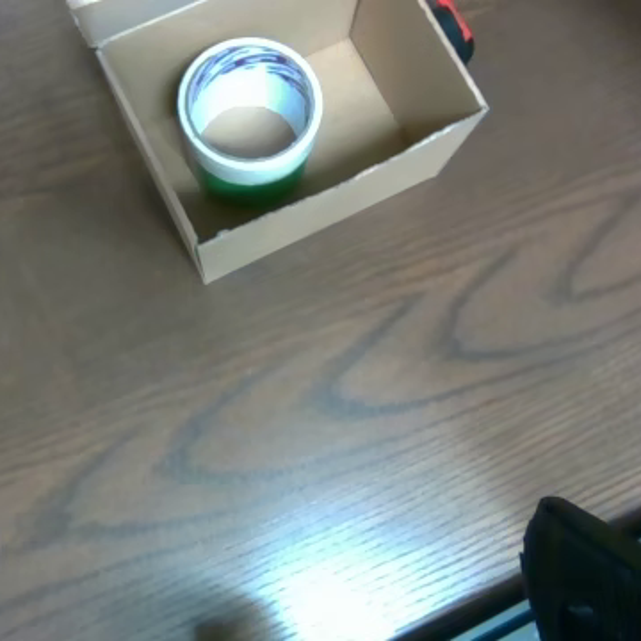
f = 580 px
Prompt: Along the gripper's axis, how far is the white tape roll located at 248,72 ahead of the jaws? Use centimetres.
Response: 35.1 centimetres forward.

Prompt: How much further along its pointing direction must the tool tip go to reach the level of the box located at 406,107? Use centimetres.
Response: 37.0 centimetres.

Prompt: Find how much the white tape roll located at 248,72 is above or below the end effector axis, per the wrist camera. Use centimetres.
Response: Estimate: 5.2 centimetres up.

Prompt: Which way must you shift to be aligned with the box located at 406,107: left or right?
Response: Right, judging by the image.

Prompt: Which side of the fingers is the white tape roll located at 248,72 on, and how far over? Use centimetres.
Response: That's 0.5 centimetres to the left.

